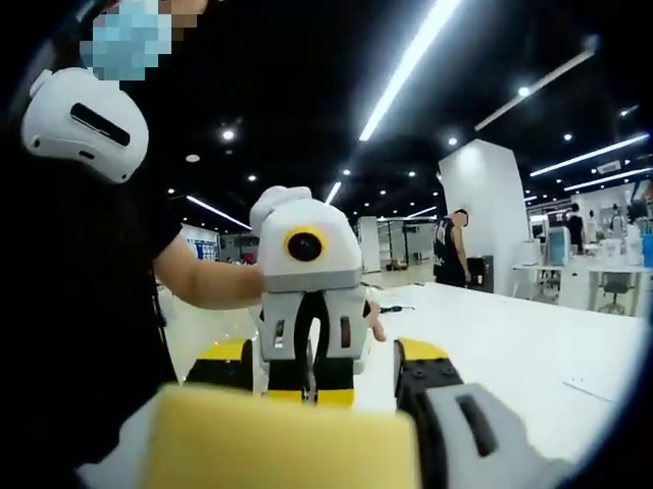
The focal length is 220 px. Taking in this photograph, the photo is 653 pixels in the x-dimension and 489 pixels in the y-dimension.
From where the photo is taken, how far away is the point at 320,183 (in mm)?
4244

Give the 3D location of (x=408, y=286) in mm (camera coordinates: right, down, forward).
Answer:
(757, 354, 1777)

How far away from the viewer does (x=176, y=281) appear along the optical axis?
0.995ft

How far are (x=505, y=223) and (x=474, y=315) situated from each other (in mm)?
2317

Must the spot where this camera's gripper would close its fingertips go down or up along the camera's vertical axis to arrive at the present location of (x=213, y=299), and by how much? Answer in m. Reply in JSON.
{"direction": "down", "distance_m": 0.030}

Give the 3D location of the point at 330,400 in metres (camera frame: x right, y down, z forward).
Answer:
(0.004, 0.084, 0.095)

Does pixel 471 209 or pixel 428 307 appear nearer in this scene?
pixel 428 307

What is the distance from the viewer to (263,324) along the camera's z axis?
0.142 metres

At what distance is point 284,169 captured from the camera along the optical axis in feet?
12.050

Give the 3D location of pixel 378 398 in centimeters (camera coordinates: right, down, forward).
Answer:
(13.6, 37.3, 42.0)

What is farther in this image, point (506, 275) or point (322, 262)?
point (506, 275)

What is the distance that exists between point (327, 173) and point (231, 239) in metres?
2.522

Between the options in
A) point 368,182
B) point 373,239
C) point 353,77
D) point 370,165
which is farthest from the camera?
point 373,239

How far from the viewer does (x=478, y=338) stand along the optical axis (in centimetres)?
59.3

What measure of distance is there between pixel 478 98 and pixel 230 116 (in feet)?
10.279

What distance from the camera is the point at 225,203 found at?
450.0 centimetres

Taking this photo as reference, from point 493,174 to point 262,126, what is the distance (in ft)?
10.633

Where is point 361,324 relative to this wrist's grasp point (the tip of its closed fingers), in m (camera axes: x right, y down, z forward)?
(0.014, -0.004, 0.007)

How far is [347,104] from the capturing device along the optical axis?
2.169 m

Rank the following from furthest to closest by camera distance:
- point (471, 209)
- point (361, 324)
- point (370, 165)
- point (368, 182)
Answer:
point (368, 182)
point (370, 165)
point (471, 209)
point (361, 324)

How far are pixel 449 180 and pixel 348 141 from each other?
5.718 feet

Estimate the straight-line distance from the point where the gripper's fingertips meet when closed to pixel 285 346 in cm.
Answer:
3.6

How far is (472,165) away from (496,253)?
127.6 cm

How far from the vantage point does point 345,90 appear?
193.3cm

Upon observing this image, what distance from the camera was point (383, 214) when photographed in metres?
4.968

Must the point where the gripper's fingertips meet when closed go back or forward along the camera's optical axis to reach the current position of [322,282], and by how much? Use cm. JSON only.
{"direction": "forward", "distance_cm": 2.6}

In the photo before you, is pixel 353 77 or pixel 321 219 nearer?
pixel 321 219
